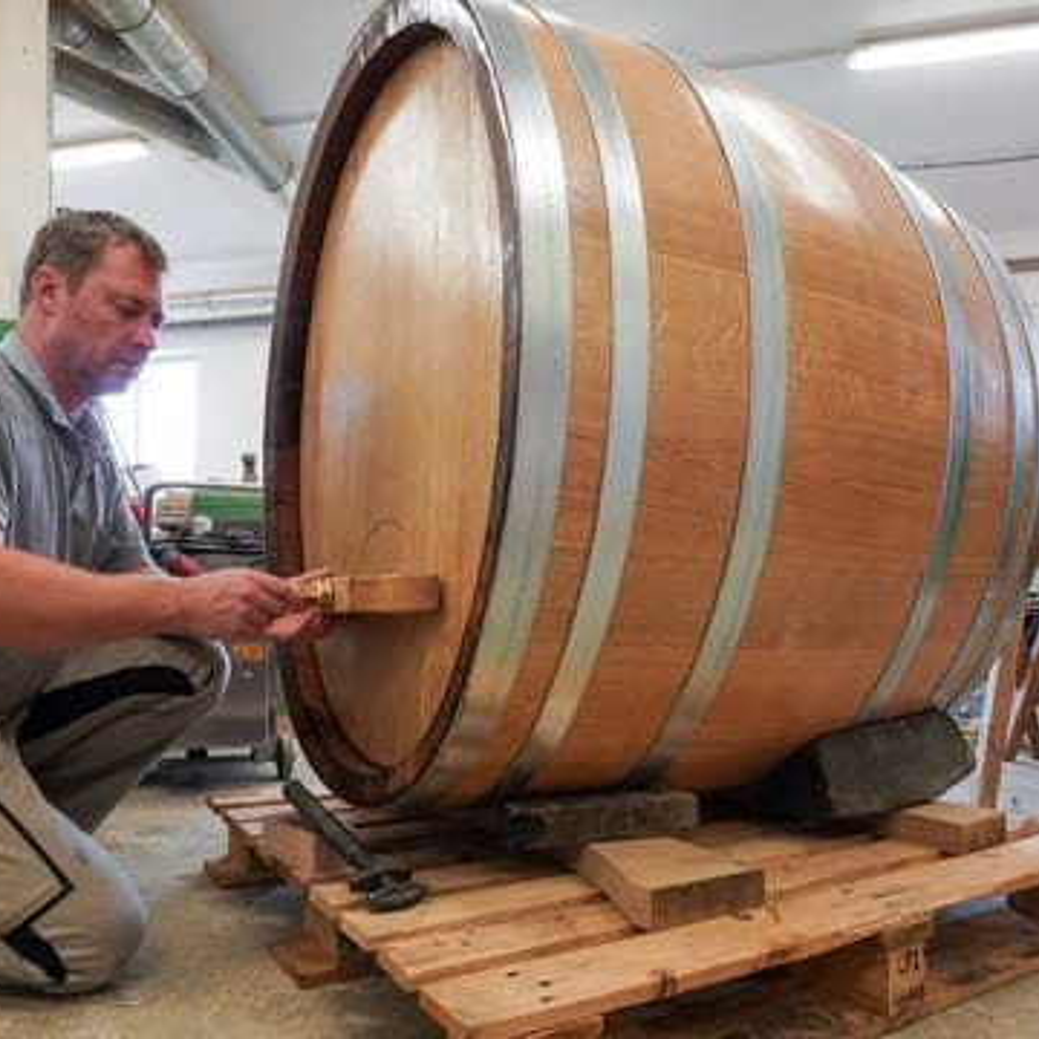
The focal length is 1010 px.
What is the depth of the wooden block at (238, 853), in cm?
195.9
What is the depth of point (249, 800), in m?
2.014
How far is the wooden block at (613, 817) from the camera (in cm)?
147.2
